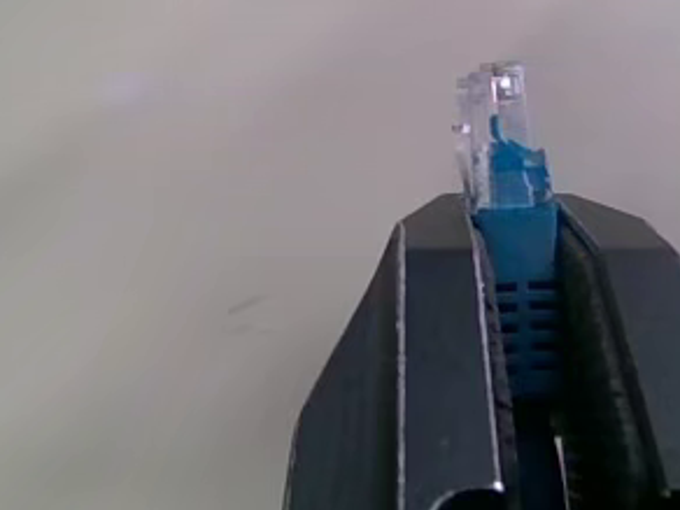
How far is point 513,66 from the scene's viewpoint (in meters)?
0.106

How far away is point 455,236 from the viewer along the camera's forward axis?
7.5 cm

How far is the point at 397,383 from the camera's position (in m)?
0.064

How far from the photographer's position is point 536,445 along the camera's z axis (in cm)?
7.9

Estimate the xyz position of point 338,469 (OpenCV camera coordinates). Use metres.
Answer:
(0.000, 0.014, 0.062)

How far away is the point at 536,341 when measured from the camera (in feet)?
0.264

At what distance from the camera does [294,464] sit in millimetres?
65

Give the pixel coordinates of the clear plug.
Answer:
(492,122)

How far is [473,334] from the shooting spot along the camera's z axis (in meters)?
0.067

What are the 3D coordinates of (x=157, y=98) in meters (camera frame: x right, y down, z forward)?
(-0.022, -0.019, 0.110)

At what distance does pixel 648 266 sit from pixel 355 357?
0.023 meters

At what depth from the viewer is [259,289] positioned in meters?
0.094
